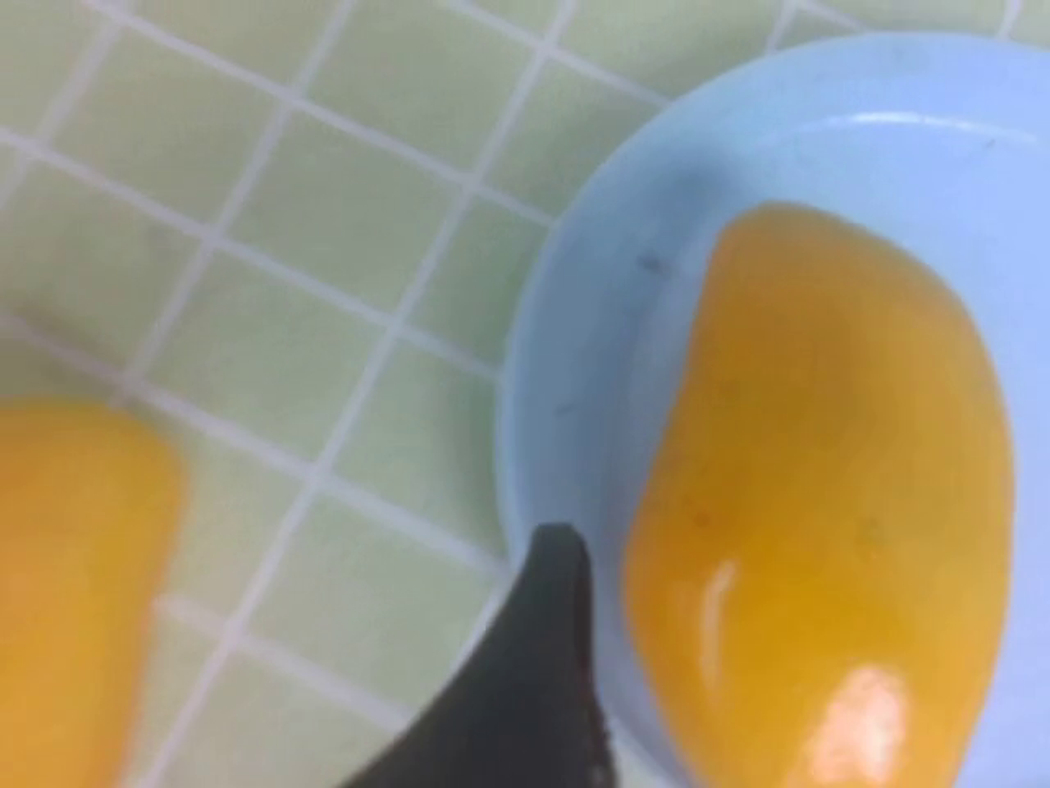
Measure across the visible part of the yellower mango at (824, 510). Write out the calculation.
Real size ≈ 6.2 cm
Edge pixels: (651, 476), (1010, 547)
Apparent size = √((1010 − 651)² + (547 − 476)²) = 366 px
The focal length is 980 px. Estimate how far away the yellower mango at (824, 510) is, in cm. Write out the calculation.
Distance = focal length × real size / apparent size = 980 × 6.2 / 366 = 16.6 cm
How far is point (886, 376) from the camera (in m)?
0.171
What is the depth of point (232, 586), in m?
0.215
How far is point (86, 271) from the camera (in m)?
0.229
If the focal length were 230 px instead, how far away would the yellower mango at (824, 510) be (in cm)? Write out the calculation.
Distance = focal length × real size / apparent size = 230 × 6.2 / 366 = 3.9 cm
